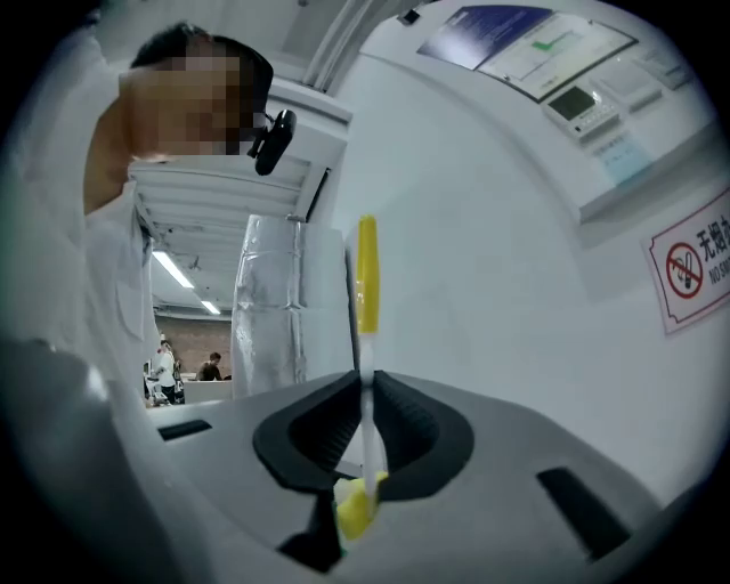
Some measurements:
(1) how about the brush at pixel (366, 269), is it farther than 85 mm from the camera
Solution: yes
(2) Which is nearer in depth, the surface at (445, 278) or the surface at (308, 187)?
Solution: the surface at (445, 278)
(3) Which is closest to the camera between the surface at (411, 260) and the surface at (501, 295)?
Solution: the surface at (501, 295)
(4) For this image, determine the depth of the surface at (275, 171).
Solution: 1272 mm
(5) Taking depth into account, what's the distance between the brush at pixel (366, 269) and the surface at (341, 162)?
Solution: 1147 mm
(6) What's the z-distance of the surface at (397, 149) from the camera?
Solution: 485 mm
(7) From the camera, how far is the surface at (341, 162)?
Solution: 944 mm
